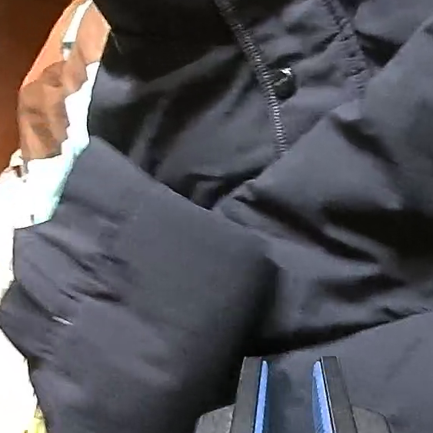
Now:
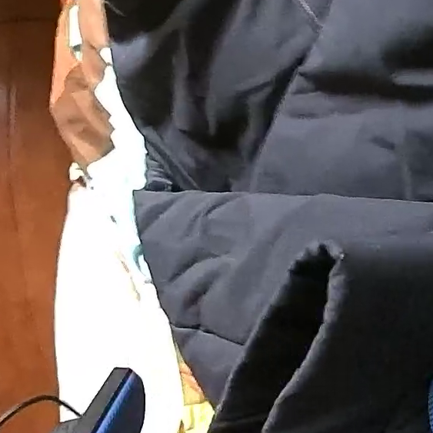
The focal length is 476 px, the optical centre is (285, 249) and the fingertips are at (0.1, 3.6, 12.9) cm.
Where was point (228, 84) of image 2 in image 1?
[185, 162]
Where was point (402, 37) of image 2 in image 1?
[345, 199]
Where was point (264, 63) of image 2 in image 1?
[223, 159]
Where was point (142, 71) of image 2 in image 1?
[116, 111]
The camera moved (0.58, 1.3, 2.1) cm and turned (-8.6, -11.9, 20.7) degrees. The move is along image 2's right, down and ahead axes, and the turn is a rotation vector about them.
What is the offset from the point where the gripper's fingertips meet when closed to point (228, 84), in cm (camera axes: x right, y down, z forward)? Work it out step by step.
Same point in image 1: (185, 162)
Lens distortion: too large to triangulate
Depth by eye: about 24.6 cm
Right of the camera: about -3.1 cm
Down from the camera: about -9.0 cm
Offset = (right, down, depth) - fingertips = (-3.1, -9.0, 24.6) - (0.1, 3.6, 12.9) = (-3.2, -12.6, 11.7) cm
Would the fingertips close on that exact spot? no
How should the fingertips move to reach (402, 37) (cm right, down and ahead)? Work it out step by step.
Same point in image 1: (345, 199)
Lens distortion: too large to triangulate
Depth by eye: about 14.7 cm
Right of the camera: about 4.0 cm
Down from the camera: about -7.2 cm
Offset = (right, down, depth) - fingertips = (4.0, -7.2, 14.7) - (0.1, 3.6, 12.9) = (3.9, -10.8, 1.8) cm
Would the fingertips close on that exact spot? no
